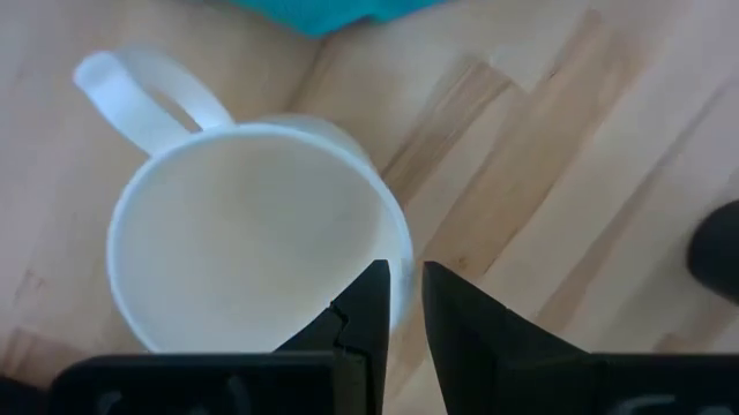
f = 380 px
Q1. Has the spot at (189, 95) got more than 8 inches of space between it and the camera? Yes or no?
A1. No.

Q2. Distance of the spot at (181, 285) from the lens? Answer in inches.
A2. 5.2 inches.

Q3. What's the depth of the spot at (493, 73) in this frame? Answer in inches.
A3. 7.3 inches.

Q4. Report the point-to-point distance between the spot at (407, 168) and the spot at (612, 292). Answer in inches.
A4. 6.1 inches.

Q5. Tell me how far it is between the spot at (684, 123) and the spot at (189, 95). Answer in inches.
A5. 9.9 inches.

Q6. which one closer to camera, the spot at (306, 224) or the spot at (612, 292)?
A6. The spot at (306, 224).

Q7. The spot at (407, 168): more than 10 inches from the lens or not? Yes or no?
A7. No.

Q8. How far apart, point to point, are the spot at (181, 285) and the spot at (306, 224)? Answer in inches.
A8. 2.8 inches.

